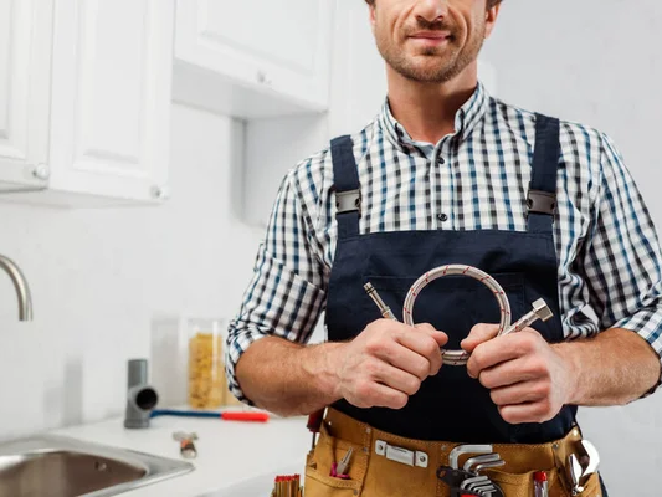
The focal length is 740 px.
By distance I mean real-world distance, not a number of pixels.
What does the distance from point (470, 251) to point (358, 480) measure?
0.37 metres

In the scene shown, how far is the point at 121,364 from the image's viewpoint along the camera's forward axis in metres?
2.10

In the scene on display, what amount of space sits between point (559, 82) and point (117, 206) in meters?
1.85

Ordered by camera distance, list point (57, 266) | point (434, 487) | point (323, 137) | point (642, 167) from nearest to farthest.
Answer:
point (434, 487) → point (57, 266) → point (323, 137) → point (642, 167)

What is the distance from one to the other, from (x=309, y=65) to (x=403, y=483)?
147 centimetres

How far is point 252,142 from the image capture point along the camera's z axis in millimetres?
2486

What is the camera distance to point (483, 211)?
1127 mm

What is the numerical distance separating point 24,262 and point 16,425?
40 cm

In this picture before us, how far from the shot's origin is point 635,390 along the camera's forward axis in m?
1.03

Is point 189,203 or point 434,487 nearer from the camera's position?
point 434,487

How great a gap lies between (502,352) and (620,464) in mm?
2163

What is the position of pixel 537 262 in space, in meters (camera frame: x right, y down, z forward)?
(0.30, 0.02, 1.07)

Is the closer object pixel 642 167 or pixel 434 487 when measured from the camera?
pixel 434 487

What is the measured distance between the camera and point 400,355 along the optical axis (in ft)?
2.87

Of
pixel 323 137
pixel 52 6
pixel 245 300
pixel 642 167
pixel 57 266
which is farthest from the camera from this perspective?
pixel 642 167

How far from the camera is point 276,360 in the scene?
1.11m

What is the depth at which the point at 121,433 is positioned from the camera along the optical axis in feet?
6.22

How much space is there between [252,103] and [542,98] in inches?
51.6

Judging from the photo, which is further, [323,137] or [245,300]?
[323,137]

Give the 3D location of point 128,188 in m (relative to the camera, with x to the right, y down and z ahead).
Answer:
(-0.46, -0.14, 1.69)

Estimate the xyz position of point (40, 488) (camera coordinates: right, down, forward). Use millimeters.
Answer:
(-674, 557, 1702)

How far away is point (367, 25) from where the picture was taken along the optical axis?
2.44m

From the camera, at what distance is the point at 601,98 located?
2.82 meters
